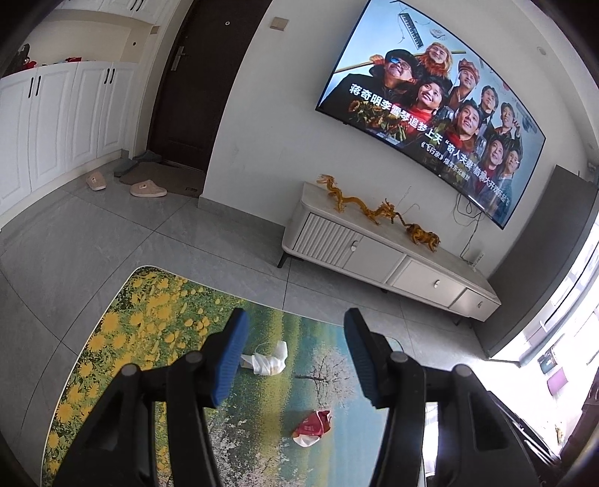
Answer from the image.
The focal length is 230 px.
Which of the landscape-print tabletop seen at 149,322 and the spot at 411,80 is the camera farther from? the spot at 411,80
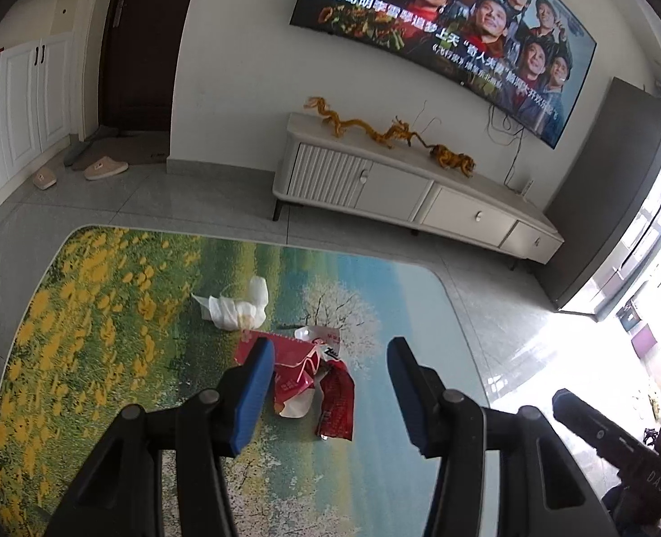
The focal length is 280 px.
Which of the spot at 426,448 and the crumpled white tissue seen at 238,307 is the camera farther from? the crumpled white tissue seen at 238,307
